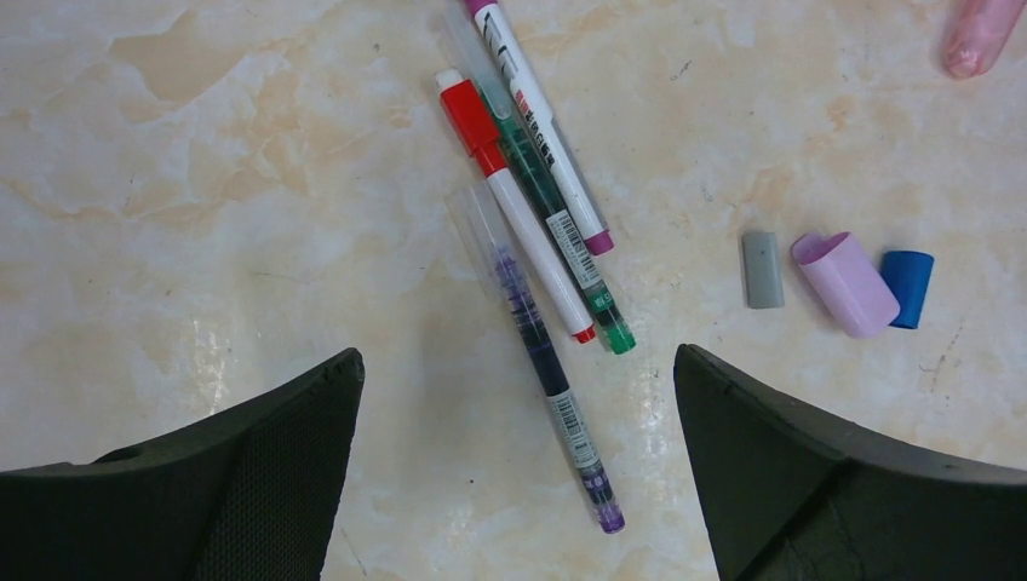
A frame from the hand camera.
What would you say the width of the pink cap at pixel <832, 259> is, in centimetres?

about 2.3 centimetres

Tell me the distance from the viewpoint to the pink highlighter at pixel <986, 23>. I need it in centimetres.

about 22.1 centimetres

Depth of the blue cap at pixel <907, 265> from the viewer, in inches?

about 8.4 inches

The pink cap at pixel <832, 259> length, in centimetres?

about 4.6 centimetres

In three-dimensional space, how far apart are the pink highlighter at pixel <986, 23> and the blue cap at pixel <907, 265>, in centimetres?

about 11.0 centimetres

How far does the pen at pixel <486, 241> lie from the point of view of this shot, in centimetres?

about 19.8 centimetres

